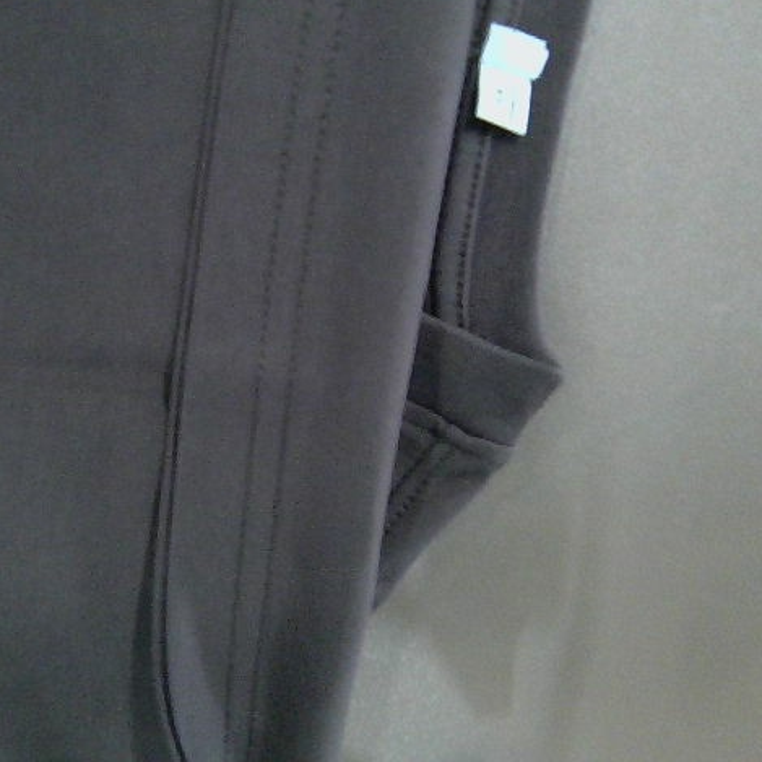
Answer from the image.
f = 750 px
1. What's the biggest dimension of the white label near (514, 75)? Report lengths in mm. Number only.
19
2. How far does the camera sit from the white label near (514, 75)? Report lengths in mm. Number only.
148
